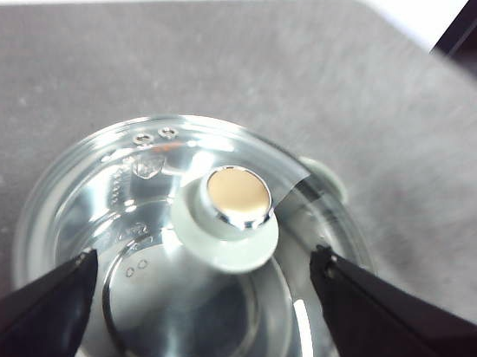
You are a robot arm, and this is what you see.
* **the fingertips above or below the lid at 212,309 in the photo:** above
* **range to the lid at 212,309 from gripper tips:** 9.6 in
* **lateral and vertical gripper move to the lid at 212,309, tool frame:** 0.2 in right and 6.5 in down
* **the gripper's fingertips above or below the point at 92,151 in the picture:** below
